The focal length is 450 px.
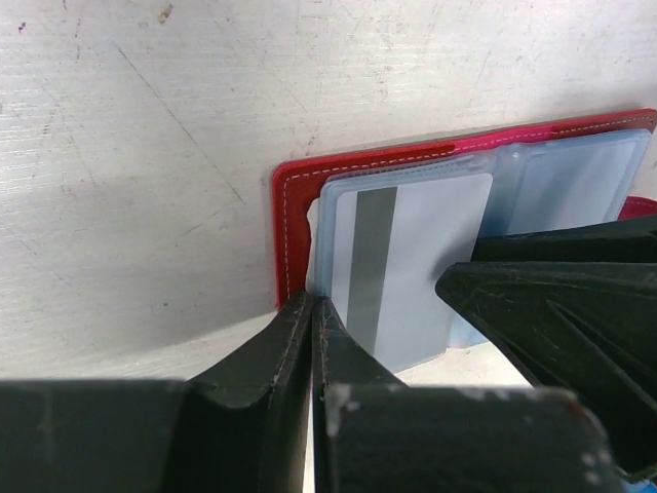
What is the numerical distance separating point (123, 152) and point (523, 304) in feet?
0.398

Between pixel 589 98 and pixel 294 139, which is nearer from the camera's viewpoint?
pixel 294 139

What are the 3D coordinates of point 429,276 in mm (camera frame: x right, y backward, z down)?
(37, -162, 11)

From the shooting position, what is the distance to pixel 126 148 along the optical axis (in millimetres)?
103

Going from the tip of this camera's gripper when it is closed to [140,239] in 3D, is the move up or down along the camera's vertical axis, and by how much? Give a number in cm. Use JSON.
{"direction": "up", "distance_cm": 2.1}

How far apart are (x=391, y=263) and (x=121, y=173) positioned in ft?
0.287

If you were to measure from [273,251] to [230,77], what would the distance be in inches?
2.10

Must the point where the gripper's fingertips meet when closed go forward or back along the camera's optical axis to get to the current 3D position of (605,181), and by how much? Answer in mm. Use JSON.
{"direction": "forward", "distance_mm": 26}

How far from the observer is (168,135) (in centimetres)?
10.6

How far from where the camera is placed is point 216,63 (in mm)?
101

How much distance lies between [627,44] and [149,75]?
0.157 metres

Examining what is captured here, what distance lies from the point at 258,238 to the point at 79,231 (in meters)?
0.047

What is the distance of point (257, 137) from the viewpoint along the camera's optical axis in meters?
0.116

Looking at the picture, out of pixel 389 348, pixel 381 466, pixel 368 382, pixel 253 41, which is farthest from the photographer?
pixel 389 348

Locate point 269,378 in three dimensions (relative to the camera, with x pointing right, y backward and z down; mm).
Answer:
(-10, -78, 23)

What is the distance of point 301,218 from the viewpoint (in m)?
0.132

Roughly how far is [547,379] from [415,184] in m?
0.076

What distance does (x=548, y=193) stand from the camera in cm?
16.7

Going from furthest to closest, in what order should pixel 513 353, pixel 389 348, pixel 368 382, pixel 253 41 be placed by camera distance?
pixel 389 348 → pixel 513 353 → pixel 253 41 → pixel 368 382

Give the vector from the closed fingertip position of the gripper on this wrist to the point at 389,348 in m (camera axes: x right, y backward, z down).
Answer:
(0.029, -0.025, 0.021)

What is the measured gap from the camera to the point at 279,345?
0.311 ft

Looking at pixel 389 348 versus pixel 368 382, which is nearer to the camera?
pixel 368 382

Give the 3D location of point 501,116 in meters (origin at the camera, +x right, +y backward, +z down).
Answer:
(0.057, -0.147, -0.043)

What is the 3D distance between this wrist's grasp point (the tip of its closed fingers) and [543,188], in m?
0.096

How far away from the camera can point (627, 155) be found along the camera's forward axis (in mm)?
172

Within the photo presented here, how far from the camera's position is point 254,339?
0.099 m

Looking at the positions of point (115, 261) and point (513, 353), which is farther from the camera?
point (513, 353)
